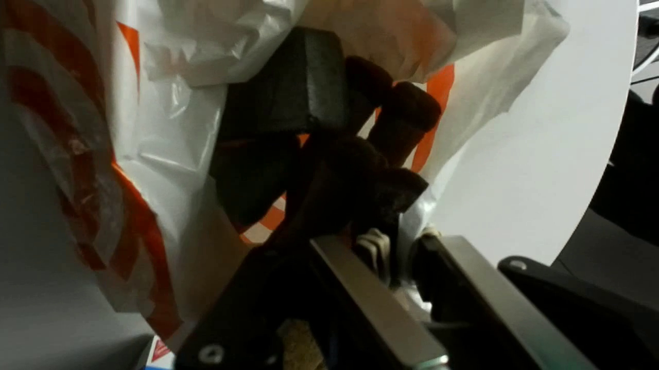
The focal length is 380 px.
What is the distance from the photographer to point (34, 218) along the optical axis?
1.096 ft

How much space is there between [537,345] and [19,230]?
1.357 ft

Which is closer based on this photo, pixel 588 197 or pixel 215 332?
pixel 215 332

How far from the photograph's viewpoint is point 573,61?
335mm

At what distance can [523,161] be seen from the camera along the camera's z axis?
38.9cm

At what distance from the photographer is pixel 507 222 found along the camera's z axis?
0.433 meters

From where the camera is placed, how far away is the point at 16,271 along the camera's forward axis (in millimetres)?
365

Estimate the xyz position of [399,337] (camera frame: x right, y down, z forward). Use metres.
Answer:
(0.014, 0.031, 0.078)

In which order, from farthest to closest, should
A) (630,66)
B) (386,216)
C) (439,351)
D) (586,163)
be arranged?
1. (586,163)
2. (630,66)
3. (386,216)
4. (439,351)

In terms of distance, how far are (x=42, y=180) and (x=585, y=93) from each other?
484 mm

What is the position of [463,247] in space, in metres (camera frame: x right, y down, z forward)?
(0.044, 0.020, 0.125)

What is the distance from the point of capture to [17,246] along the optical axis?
1.143 ft

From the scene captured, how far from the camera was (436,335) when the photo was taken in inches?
3.17

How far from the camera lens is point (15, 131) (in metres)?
0.279

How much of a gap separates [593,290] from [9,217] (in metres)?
0.414

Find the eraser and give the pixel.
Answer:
(314,85)

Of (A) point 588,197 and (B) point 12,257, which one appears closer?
(B) point 12,257

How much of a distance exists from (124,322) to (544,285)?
0.467m
